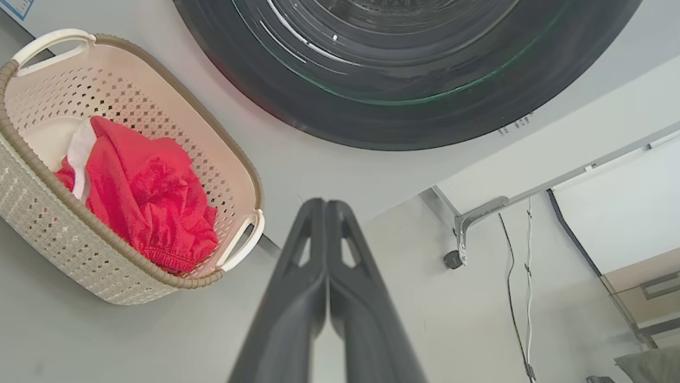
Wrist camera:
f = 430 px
Prompt: How far is the point at (47, 222) away from the point at (66, 46) (cm)? No need to be exact.
Response: 22

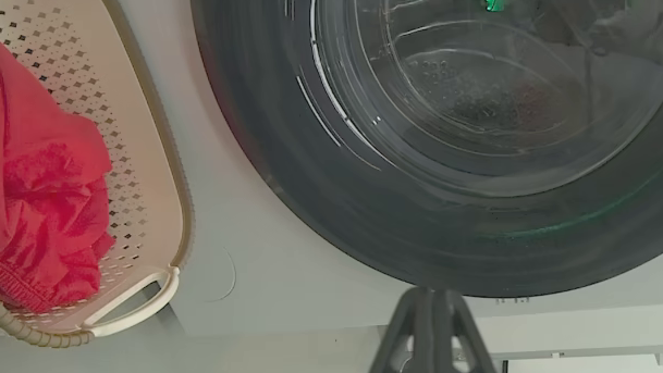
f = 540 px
Prompt: How far is the point at (212, 181) away from the point at (333, 106) (cm)? No need to be exact.
Response: 16

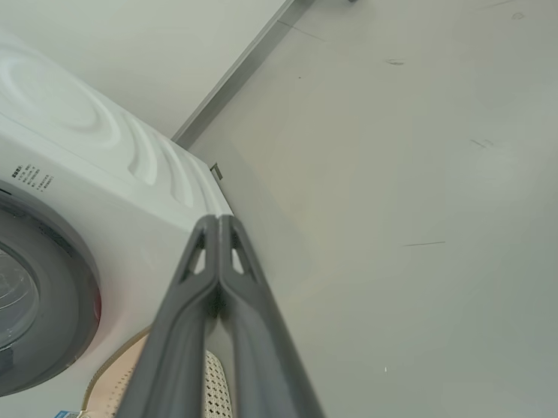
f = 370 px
Prompt: How far is the point at (54, 165) away from the point at (125, 208) (cm)? No need to be exact.
Response: 10

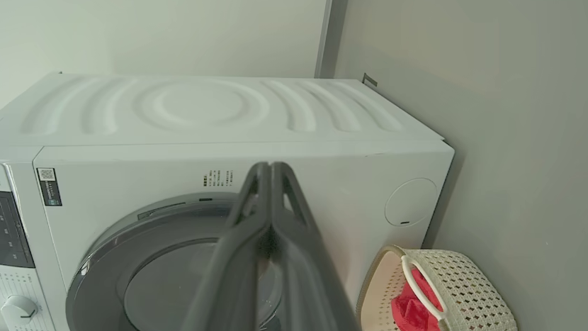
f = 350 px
Prompt: How far is the point at (100, 7) away from the point at (116, 42) (cm)? No need to be exact.
Response: 7

